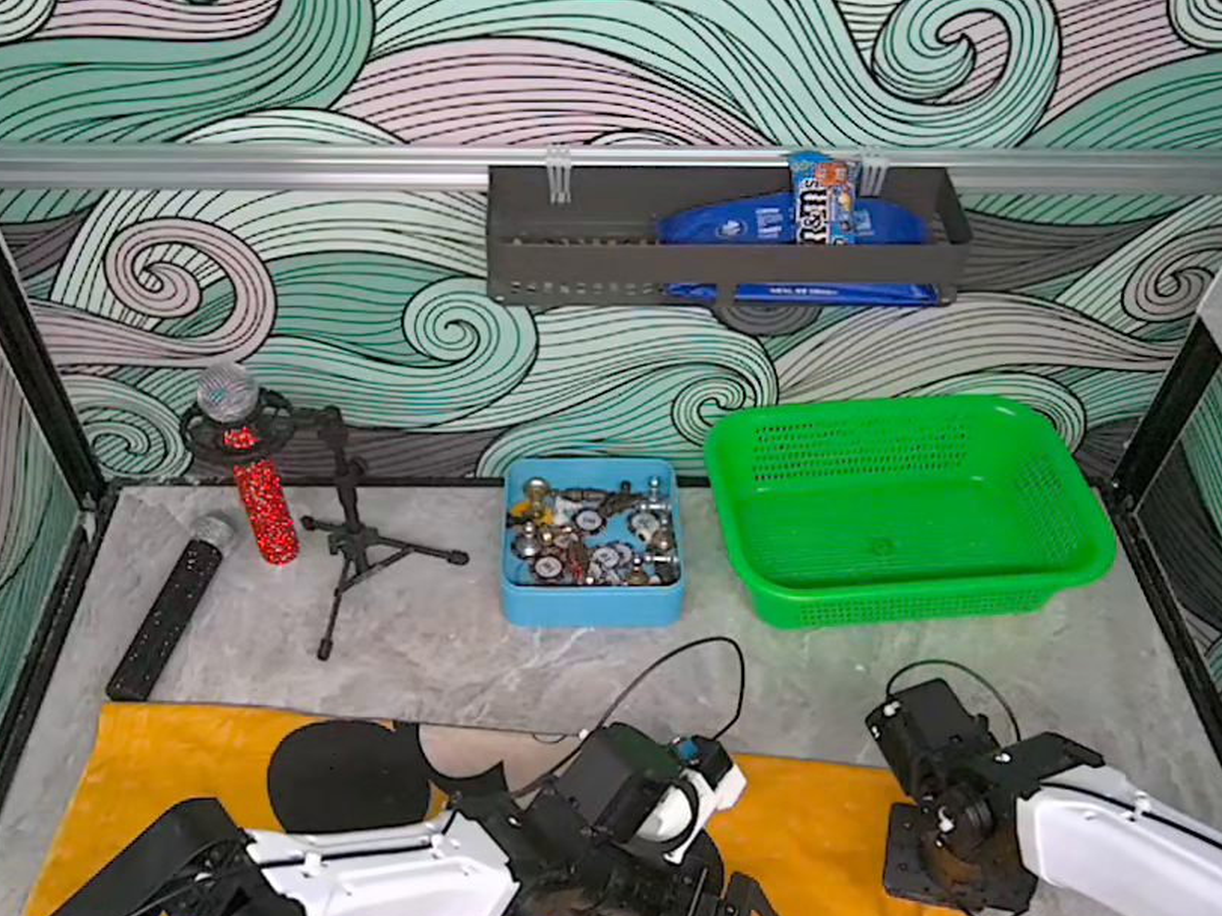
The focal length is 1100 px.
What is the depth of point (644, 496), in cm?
120.9
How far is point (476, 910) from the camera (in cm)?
61.7
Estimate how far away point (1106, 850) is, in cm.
56.8
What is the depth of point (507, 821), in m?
0.681
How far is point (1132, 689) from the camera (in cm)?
106.8
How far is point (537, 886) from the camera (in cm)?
64.7
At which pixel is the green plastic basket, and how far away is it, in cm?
(969, 511), 120.5 cm
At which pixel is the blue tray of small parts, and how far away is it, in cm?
(597, 543), 117.4 cm
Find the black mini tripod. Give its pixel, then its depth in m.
(357, 547), 1.093 m
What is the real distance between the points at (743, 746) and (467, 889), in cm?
48.2
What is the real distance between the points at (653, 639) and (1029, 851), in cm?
51.9
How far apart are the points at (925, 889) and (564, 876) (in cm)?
30.0
